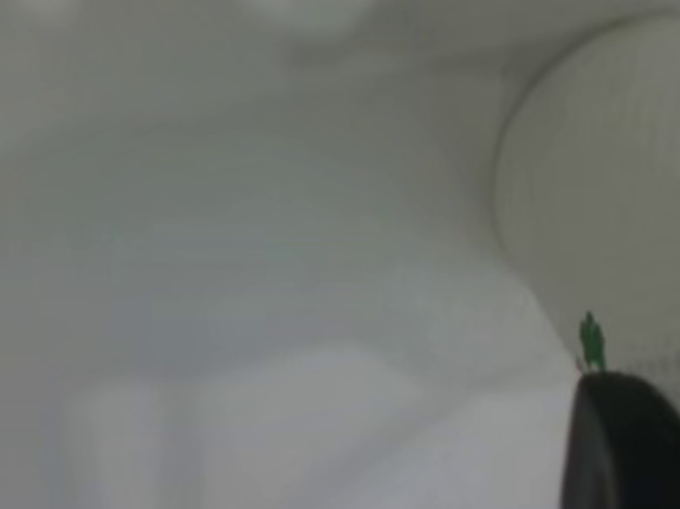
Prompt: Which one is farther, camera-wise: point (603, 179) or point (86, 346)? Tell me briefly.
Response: Point (86, 346) is the more distant one.

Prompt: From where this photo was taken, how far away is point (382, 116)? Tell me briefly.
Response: Somewhere near 0.212 m.

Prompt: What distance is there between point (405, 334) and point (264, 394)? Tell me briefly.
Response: roughly 0.033 m

